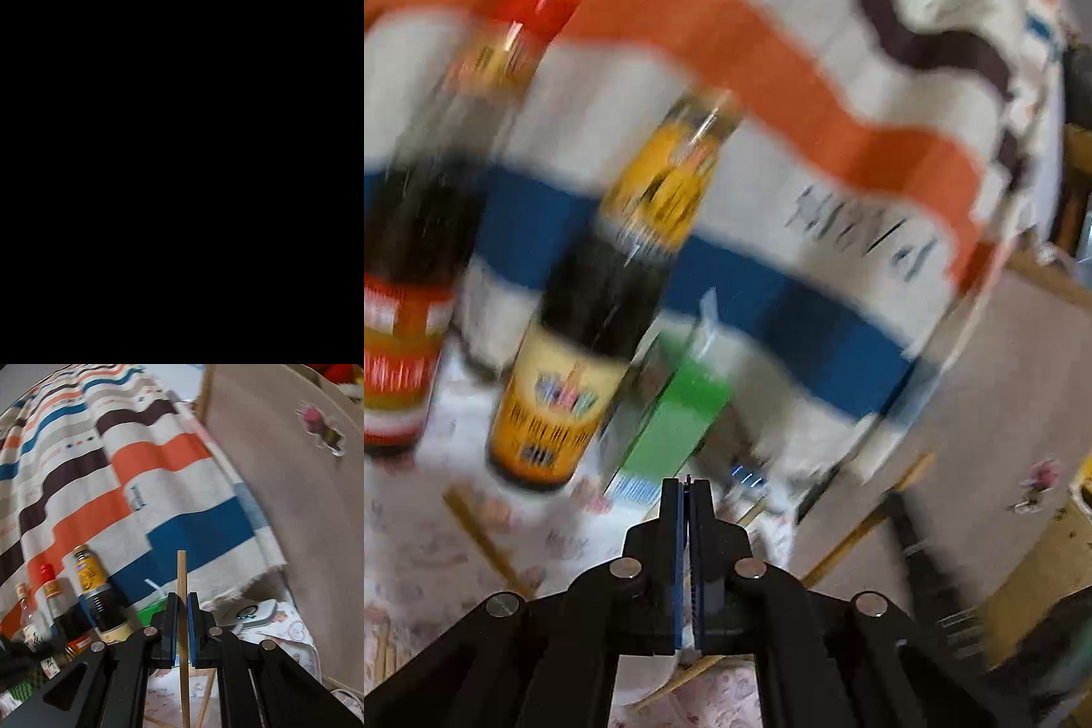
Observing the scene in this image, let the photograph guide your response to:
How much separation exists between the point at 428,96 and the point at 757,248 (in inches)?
9.16

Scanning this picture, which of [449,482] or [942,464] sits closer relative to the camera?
[449,482]

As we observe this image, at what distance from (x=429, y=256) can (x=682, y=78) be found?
0.498 ft

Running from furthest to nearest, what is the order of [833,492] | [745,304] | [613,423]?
[833,492]
[745,304]
[613,423]

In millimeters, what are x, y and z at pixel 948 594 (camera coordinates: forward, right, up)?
(114, 88, -85)

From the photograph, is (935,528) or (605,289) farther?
(935,528)

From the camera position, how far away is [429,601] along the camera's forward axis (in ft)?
0.573

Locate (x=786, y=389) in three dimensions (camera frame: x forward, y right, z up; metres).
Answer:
(0.255, 0.039, -0.016)

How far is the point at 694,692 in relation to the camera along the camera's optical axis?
259 mm

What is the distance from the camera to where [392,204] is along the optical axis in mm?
111

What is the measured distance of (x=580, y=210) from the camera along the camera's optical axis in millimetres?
177

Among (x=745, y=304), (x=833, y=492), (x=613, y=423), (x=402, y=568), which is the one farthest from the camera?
(x=833, y=492)

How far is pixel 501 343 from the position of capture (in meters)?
0.195

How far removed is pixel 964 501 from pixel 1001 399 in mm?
92

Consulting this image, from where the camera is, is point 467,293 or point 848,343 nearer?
point 467,293

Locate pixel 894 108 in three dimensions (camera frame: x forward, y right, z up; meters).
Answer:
(0.230, 0.131, 0.192)

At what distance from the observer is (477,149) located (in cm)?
13.0

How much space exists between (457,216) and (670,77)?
4.90 inches

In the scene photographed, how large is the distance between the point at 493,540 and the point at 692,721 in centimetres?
23.8

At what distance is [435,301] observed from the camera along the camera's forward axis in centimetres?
14.4

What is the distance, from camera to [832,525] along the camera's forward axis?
14.26 inches

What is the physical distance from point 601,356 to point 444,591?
0.659 feet

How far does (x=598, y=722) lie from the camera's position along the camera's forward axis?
1.46 inches
